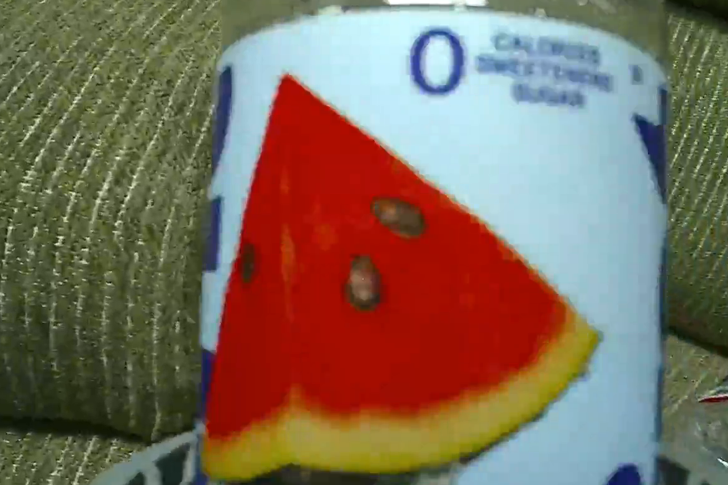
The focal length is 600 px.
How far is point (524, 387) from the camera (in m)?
0.063
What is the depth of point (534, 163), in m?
0.064
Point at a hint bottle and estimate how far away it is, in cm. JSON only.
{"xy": [430, 346], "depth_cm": 6.2}
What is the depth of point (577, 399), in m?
0.065
